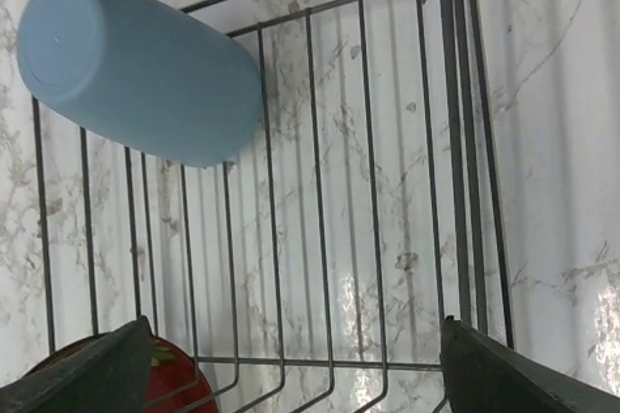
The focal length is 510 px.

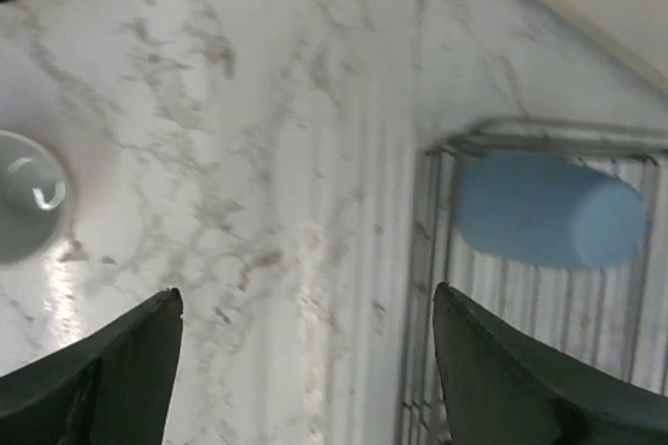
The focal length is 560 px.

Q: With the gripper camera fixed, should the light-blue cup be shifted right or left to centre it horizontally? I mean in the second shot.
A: Left
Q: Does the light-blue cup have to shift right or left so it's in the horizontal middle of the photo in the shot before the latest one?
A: Right
